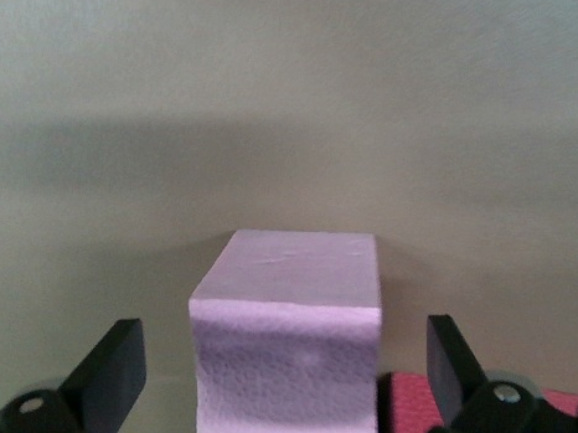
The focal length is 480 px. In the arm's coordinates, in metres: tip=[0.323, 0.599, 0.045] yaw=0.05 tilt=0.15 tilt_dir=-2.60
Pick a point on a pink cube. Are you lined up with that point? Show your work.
Pink cube: pixel (285, 339)
Going straight down, the gripper lands at: (287, 323)
Offset right in the picture ≈ 0.002 m
Offset up in the picture ≈ 0.003 m
Picture right, in the arm's axes = (cos(yaw), sin(yaw)) = (cos(0.05), sin(0.05)) = (0.999, 0.050)
Picture up, in the arm's axes = (-sin(yaw), cos(yaw)) = (-0.050, 0.999)
Move = offset right * picture right + offset up * picture up = 0.002 * (0.999, 0.050) + 0.003 * (-0.050, 0.999) = (0.002, 0.003) m
Target = tip + move = (0.323, 0.599) + (0.002, 0.003) = (0.325, 0.602) m
Distance to move = sqrt(0.002^2 + 0.003^2) = 0.004 m
Lined up (within 0.02 m)? 0.004 < 0.02, so yes
